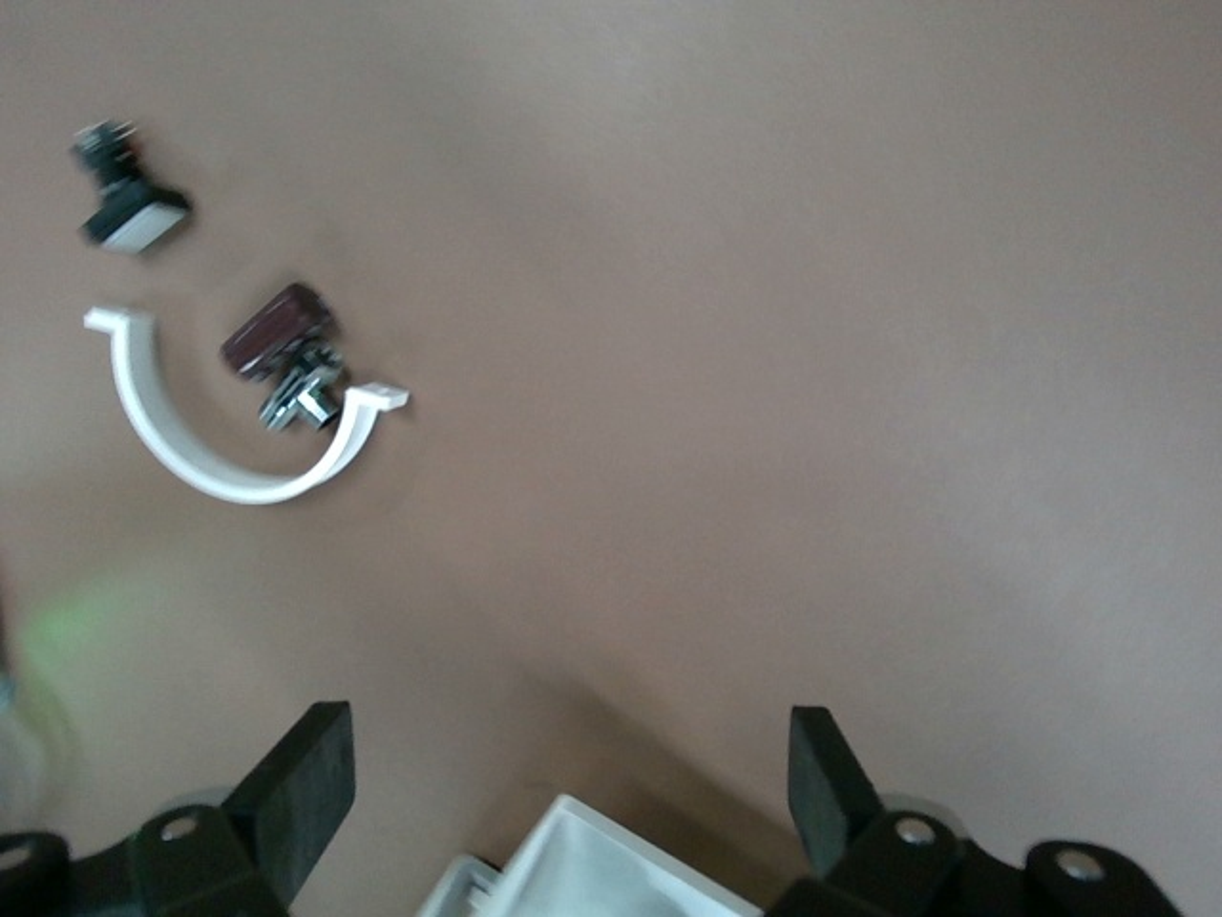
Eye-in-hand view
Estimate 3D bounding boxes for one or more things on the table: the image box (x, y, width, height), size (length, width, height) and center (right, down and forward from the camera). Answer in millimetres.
1. white curved plastic part: [84, 308, 325, 196], [200, 99, 24], [-220, -22, 447] mm

